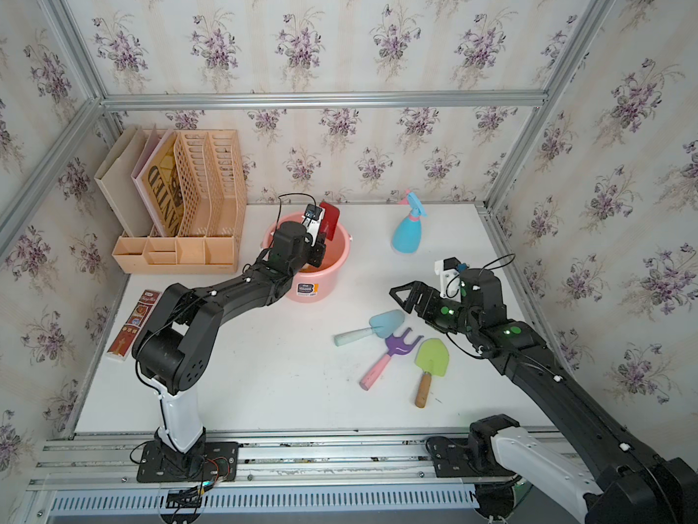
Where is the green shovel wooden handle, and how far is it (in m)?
(432, 355), 0.889 m
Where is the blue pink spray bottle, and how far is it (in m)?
(407, 239), 1.100 m
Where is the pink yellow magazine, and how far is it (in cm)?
(157, 175), 94.3 cm
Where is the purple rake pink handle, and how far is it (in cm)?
(394, 345), 91.0 cm
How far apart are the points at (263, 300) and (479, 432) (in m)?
0.473
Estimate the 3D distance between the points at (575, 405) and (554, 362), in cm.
6.6
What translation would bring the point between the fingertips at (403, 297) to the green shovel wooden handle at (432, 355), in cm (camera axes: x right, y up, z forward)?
9.2, -15.5, 7.8
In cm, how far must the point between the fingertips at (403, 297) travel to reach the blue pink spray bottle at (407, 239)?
32.9
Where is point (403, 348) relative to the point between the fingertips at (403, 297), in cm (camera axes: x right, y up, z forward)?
2.2, -13.8, 7.9
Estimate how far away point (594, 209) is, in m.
0.871
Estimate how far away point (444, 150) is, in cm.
113.3
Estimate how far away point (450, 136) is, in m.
1.091
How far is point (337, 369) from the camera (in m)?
0.880
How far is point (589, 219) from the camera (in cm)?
88.7
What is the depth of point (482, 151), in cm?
112.4
